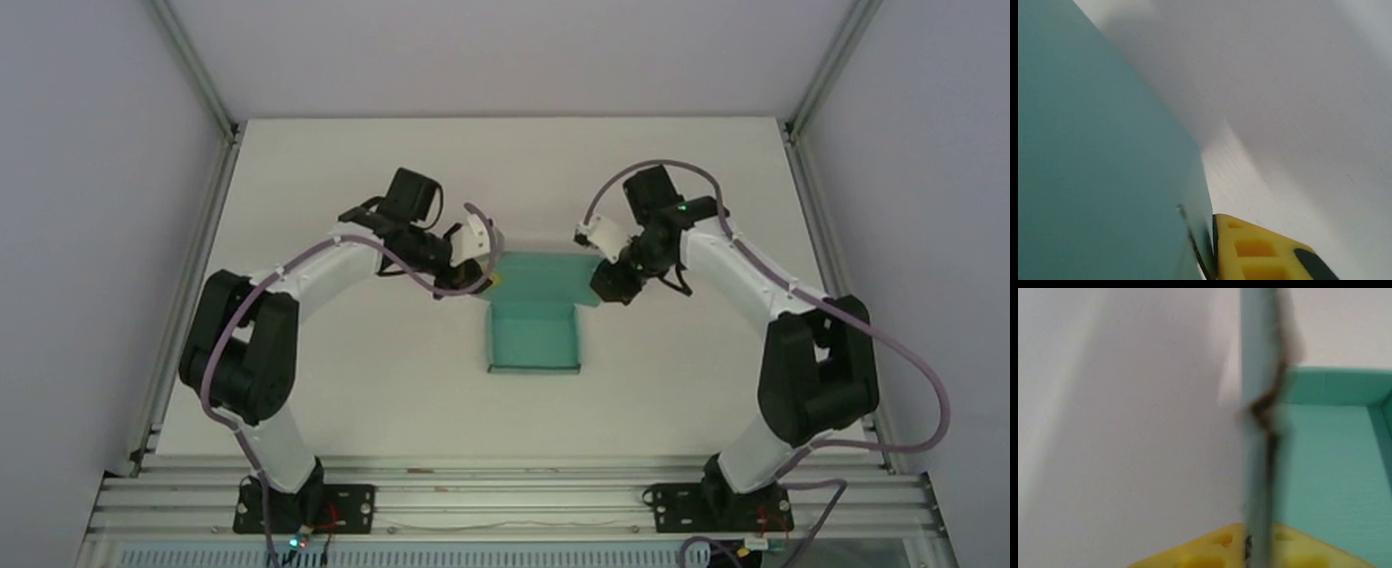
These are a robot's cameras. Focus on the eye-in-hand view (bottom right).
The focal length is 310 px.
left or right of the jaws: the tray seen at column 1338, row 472 right
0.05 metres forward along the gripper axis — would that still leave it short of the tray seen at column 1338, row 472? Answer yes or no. yes
